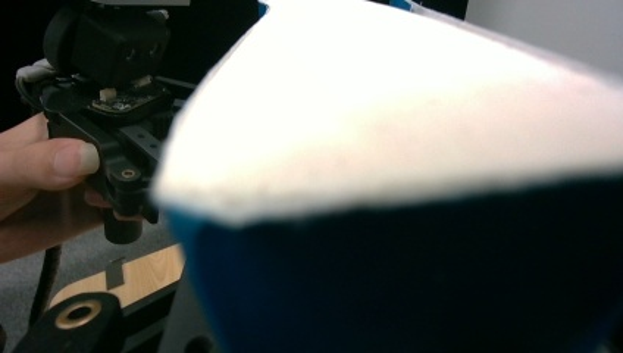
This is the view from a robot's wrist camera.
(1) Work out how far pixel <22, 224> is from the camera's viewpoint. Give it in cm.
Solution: 18.7
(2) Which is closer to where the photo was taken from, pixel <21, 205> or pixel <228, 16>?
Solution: pixel <21, 205>
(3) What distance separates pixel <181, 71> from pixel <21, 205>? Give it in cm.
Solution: 110.2
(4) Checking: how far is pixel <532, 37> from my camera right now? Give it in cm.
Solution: 121.8
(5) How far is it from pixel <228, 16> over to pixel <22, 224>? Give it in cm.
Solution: 114.0
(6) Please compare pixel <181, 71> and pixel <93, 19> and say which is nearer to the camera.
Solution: pixel <93, 19>
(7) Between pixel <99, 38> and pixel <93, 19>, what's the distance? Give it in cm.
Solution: 0.8
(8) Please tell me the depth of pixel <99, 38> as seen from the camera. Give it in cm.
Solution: 15.1
